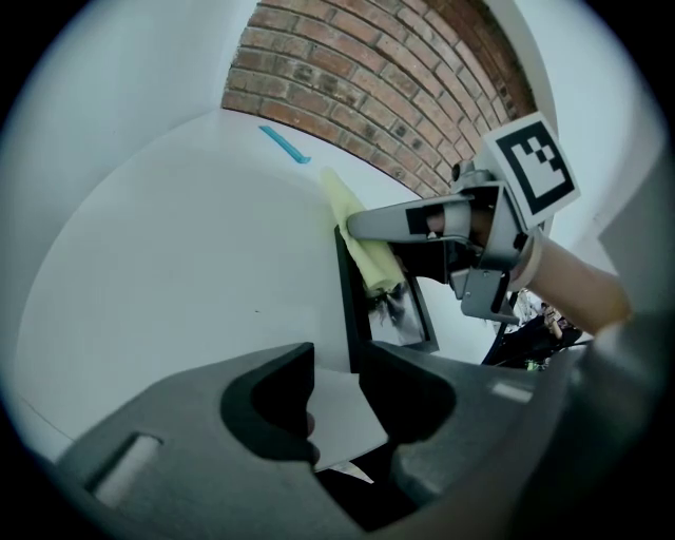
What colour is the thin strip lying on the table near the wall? Blue
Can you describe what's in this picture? A fisheye view shows two hand-held grippers over a white table, one of them holding a yellow cloth against a dark-framed item, with a brick wall behind.
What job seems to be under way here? Someone seems to be wiping a framed picture with a cloth held in a gripper.
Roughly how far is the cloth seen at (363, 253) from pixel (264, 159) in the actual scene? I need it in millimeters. 209 millimetres.
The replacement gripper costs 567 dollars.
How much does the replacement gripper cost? 567 dollars
